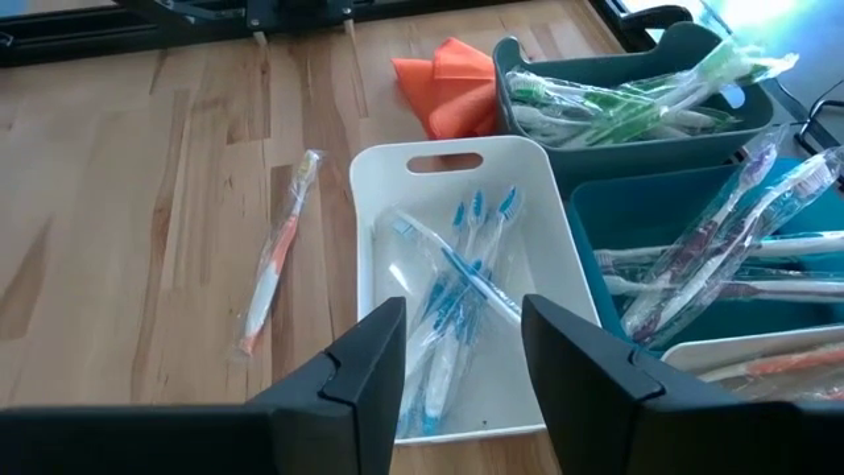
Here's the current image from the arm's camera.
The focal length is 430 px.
### If you covered the half of the photo that does show the part of the dark green bin @ column 652, row 157, which half would stay visible, right or left? Answer in JSON.
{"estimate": "left"}

### If the dark green bin @ column 652, row 157 were shoved to the left across the picture, would it head toward the middle or the edge? Answer in JSON.
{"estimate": "the middle"}

